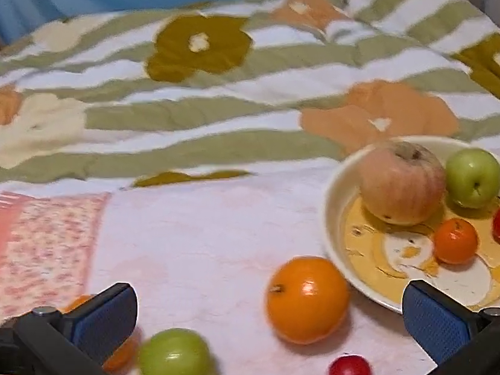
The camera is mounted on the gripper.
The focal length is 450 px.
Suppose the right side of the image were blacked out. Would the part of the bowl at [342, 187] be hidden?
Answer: yes
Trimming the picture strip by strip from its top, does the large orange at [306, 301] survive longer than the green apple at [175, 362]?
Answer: no
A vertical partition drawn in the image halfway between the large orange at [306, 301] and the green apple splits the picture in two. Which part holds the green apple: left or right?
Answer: left
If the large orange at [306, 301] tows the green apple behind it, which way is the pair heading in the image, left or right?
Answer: right
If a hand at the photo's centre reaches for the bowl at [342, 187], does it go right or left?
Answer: right
